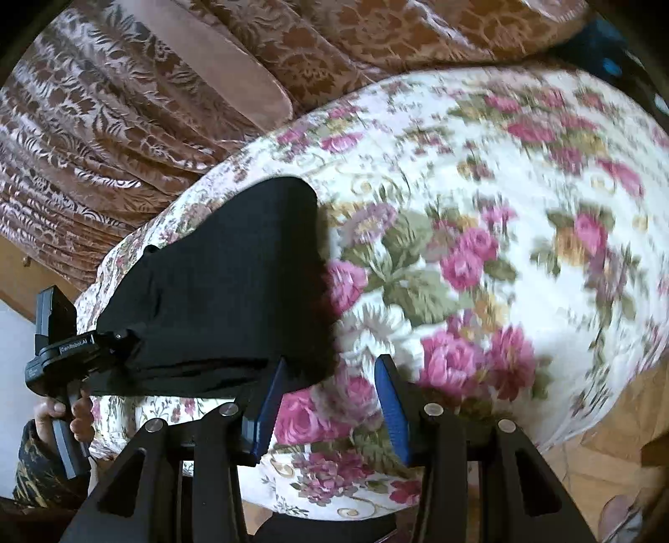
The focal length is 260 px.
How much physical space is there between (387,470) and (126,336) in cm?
28.4

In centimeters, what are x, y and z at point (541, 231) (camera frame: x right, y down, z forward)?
(15.9, -4.5, 14.0)

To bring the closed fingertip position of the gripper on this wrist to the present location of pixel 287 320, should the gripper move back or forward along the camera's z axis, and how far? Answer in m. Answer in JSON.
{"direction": "forward", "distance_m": 0.030}

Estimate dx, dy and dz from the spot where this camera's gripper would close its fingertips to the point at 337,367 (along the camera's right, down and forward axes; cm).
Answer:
(0.4, 1.2, 3.1)

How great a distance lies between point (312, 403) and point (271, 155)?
39.7 centimetres

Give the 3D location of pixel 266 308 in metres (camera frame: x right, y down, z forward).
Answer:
(-0.040, 0.011, 0.163)

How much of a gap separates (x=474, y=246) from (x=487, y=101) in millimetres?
282

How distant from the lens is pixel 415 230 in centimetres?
19.7

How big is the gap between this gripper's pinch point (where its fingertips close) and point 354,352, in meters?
0.04

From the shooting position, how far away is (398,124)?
292mm

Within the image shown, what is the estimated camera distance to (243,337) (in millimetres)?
159

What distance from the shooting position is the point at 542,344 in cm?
10.8

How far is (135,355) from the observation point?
0.22 m

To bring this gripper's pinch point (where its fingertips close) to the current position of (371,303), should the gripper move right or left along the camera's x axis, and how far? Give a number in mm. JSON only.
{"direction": "right", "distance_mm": 28}

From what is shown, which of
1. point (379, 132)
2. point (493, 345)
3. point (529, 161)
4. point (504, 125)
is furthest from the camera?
point (379, 132)

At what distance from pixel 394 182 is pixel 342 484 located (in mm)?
268

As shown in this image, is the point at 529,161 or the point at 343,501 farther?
the point at 529,161

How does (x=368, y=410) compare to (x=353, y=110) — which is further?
(x=353, y=110)

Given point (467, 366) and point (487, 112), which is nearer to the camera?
point (467, 366)

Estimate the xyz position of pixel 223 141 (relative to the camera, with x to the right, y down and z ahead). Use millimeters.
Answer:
(-245, -346, 485)

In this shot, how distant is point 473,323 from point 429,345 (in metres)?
0.03

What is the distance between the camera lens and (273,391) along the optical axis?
0.09 metres

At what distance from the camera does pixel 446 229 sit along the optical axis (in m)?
0.18

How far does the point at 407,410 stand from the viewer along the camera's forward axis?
7.8 centimetres

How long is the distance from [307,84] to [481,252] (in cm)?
51.4

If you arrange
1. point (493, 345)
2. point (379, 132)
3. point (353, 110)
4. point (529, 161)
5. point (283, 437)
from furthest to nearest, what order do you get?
1. point (353, 110)
2. point (379, 132)
3. point (529, 161)
4. point (283, 437)
5. point (493, 345)

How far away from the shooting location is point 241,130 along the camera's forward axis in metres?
0.49
